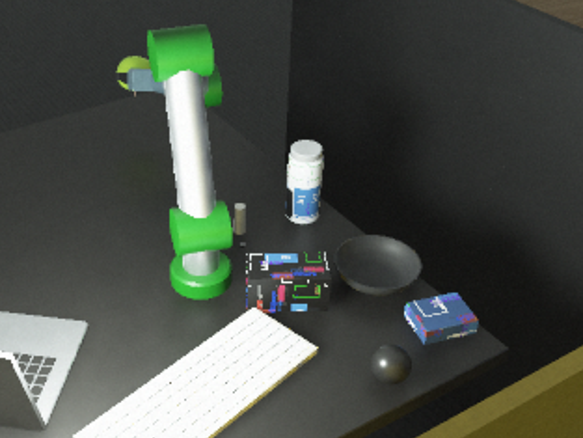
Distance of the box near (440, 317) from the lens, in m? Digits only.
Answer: 1.30
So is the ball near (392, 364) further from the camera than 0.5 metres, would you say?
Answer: Yes.
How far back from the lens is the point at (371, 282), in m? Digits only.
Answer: 1.39
